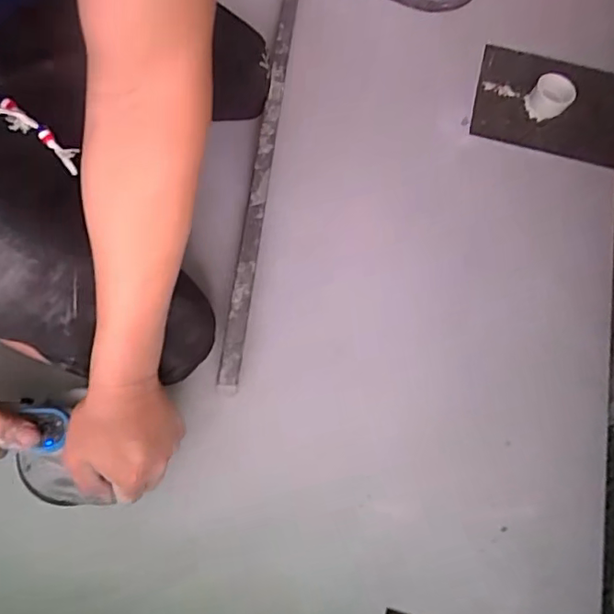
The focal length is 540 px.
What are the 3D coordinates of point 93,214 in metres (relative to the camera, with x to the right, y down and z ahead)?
(-0.157, -0.068, 0.396)

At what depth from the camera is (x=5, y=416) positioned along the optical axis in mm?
463

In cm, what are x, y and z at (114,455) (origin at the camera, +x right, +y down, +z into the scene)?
(-15.8, 12.2, 44.1)

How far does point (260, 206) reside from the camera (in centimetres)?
63.6

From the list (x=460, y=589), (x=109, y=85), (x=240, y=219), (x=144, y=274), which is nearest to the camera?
(x=109, y=85)

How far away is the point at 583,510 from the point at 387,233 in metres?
0.430

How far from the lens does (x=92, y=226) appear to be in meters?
0.402

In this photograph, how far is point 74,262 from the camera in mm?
454

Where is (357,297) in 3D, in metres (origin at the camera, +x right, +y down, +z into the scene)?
(0.071, -0.014, 0.759)

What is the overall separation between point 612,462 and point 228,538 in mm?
430

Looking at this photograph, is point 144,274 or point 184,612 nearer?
point 144,274

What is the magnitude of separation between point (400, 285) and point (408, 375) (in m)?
0.136

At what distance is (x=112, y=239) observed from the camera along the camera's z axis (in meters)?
0.398

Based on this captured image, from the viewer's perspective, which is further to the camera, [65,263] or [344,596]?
[344,596]

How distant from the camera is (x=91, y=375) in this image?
449 mm

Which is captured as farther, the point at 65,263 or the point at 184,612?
the point at 184,612

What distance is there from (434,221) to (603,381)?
0.992 feet

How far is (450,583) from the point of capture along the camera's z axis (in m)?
0.540

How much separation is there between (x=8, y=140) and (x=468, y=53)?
656 millimetres

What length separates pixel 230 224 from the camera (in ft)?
2.230

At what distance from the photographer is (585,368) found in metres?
0.646

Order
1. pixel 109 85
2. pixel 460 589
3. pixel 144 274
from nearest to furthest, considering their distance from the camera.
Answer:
pixel 109 85, pixel 144 274, pixel 460 589

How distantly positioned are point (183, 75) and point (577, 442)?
0.564 m
